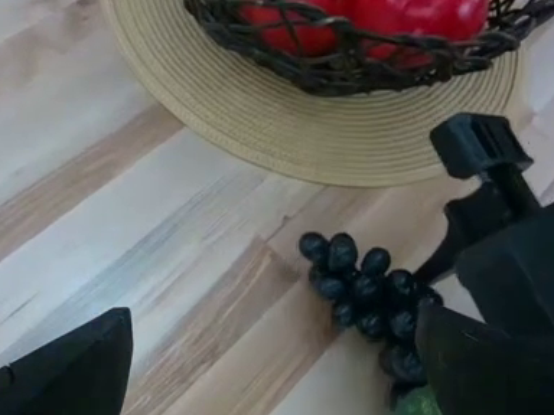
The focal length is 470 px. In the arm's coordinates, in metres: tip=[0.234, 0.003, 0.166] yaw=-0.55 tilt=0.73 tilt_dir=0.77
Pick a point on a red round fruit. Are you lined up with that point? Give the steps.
Red round fruit: at (398, 9)
Where the gripper would land if lowered straight down: (187, 383)
Offset right in the image: about 0.107 m
Offset up in the image: about 0.204 m
Image right, in the arm's axes = (cos(yaw), sin(yaw)) = (cos(-0.55), sin(-0.55)) = (0.853, -0.523)
Image up, in the arm's axes = (-sin(yaw), cos(yaw)) = (0.523, 0.853)
Move = offset right * image right + offset up * image up = 0.107 * (0.853, -0.523) + 0.204 * (0.523, 0.853) = (0.198, 0.118) m
New position = tip + move = (0.234, 0.003) + (0.198, 0.118) = (0.432, 0.121) m
Length of the move = sqrt(0.198^2 + 0.118^2) = 0.230 m
Lined up (within 0.02 m)? 0.230 >= 0.02, so no
